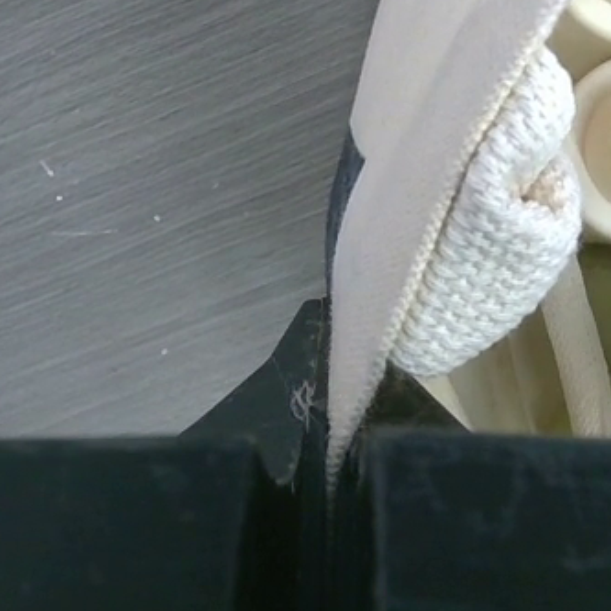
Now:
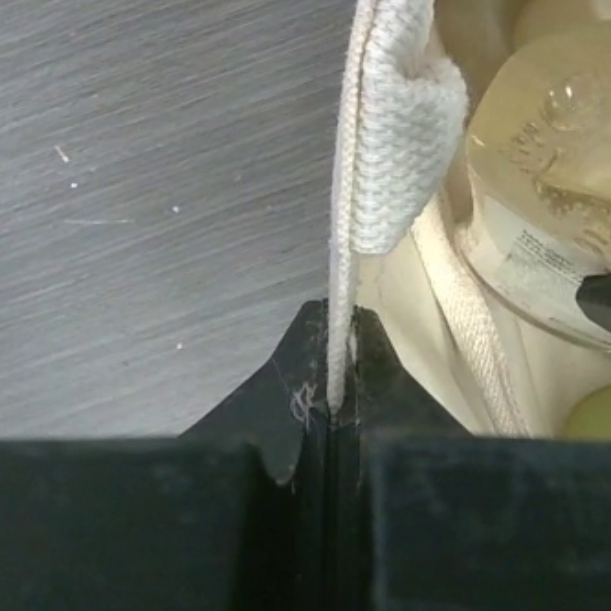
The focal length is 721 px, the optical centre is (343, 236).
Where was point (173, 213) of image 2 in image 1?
[155, 222]
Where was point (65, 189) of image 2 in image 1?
[51, 202]
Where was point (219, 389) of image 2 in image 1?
[204, 393]
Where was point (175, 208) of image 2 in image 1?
[156, 217]
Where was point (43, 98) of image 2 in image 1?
[27, 115]
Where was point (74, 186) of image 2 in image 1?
[59, 198]
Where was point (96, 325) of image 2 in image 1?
[84, 333]
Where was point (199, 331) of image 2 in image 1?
[183, 336]
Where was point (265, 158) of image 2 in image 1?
[241, 165]
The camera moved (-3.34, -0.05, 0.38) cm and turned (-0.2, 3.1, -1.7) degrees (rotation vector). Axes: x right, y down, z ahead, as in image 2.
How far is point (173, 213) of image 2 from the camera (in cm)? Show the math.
In image 1: (155, 222)
Lens distortion: small
Corrected for the turn = (155, 222) rotated by (0.2, -3.1, 1.7) degrees = (113, 213)
Parallax in x = 113 - 173 = -60 px
Pixels from centre = 113 - 343 = -230 px
Depth = (focal length * move right - pixels from centre * move ahead) / parallax = (721 * (-3.34) - (-230) * 0.38) / (-60) = (-2408.14 - (-87.4)) / (-60) = -2320.74 / (-60) = 38.7 cm
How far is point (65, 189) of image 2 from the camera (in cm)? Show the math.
In image 1: (51, 202)
Lens distortion: small
Corrected for the turn = (51, 202) rotated by (0.2, -3.1, 1.7) degrees = (6, 189)
Parallax in x = 6 - 65 = -59 px
Pixels from centre = 6 - 343 = -337 px
Depth = (focal length * move right - pixels from centre * move ahead) / parallax = (721 * (-3.34) - (-337) * 0.38) / (-59) = (-2408.14 - (-128.06)) / (-59) = -2280.08 / (-59) = 38.6 cm
